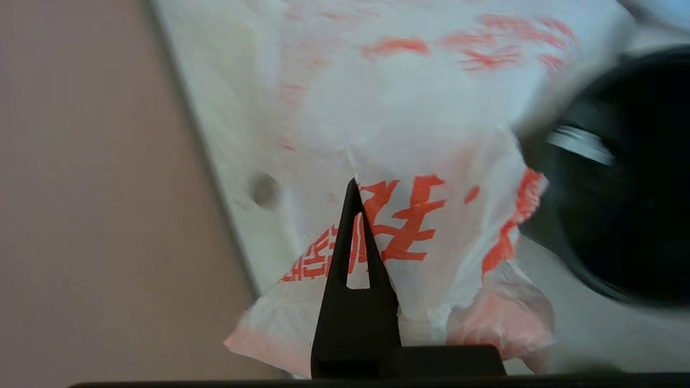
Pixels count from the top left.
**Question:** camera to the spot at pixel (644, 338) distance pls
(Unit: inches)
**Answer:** 23.9 in.

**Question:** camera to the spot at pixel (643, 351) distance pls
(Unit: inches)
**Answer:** 23.8 in.

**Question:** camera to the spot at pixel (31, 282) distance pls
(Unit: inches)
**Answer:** 11.8 in.

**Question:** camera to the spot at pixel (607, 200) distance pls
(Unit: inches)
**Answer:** 21.4 in.

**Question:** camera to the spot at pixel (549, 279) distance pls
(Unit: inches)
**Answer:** 24.5 in.

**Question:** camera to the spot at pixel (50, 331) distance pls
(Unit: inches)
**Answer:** 11.8 in.

